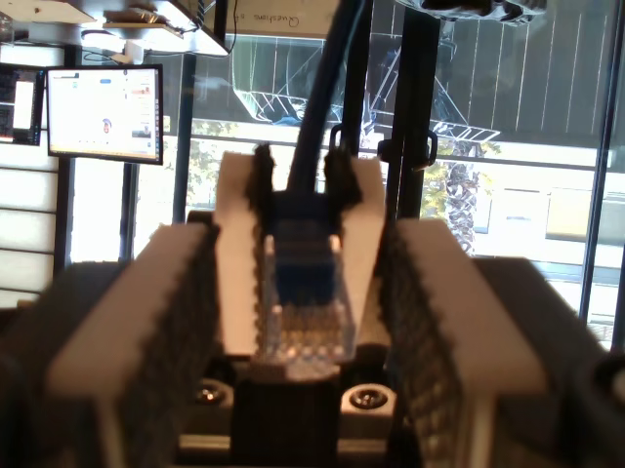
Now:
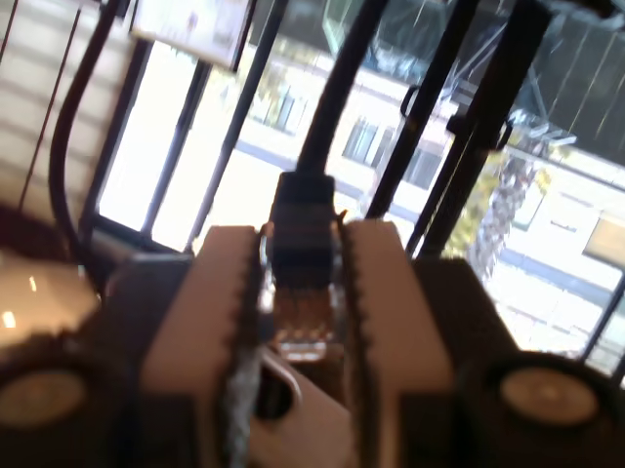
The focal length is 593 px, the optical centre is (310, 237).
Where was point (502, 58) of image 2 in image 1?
[408, 79]
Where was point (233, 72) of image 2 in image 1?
[160, 165]
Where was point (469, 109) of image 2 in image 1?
[393, 135]
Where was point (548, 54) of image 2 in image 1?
[448, 62]
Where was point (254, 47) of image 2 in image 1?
[174, 136]
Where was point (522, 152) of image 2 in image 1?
[457, 159]
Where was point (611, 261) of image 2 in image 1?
[573, 237]
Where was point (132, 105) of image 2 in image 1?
[70, 225]
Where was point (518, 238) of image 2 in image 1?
[482, 242]
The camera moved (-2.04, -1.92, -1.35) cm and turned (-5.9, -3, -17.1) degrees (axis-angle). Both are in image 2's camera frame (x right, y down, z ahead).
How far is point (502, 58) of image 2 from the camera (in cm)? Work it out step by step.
Match in image 1: (408, 79)
Lens distortion: small
With the camera's turn undone = (408, 79) rotated by (5.9, 3, 17.1) degrees = (497, 53)
Shift in x = 497 - 502 = -5 px, too small to triangulate
Estimated depth ~ 242.3 cm
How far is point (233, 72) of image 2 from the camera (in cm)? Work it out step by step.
Match in image 1: (160, 165)
Lens distortion: small
With the camera's turn undone = (160, 165) rotated by (5.9, 3, 17.1) degrees = (226, 67)
Shift in x = 226 - 233 = -7 px, too small to triangulate
Estimated depth ~ 202.5 cm
